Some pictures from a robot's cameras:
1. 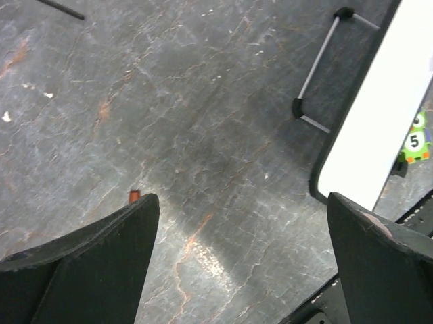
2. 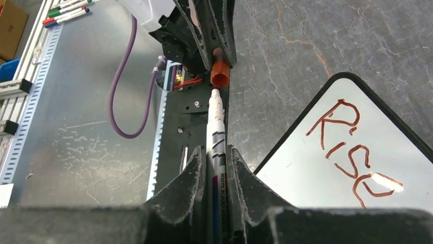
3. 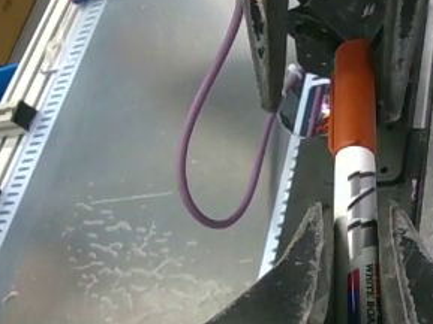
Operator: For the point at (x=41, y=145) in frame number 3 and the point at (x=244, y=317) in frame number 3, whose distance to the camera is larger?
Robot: the point at (x=41, y=145) in frame number 3
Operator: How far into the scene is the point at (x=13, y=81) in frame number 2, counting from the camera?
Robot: roughly 69.7cm
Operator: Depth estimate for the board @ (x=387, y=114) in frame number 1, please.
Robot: roughly 25.9cm
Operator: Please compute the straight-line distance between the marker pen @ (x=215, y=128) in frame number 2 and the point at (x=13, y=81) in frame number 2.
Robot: roughly 73.2cm
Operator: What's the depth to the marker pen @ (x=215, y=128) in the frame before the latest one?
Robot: roughly 15.7cm
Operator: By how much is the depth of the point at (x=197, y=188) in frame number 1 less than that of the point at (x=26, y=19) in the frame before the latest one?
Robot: 206.9cm
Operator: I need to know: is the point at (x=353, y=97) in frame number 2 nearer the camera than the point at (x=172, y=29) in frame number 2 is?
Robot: yes
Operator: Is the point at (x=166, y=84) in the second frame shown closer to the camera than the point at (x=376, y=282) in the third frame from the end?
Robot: no
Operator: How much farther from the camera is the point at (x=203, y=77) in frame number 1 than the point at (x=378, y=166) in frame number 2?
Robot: 9.8cm
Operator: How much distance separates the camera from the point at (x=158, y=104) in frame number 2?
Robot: roughly 54.1cm
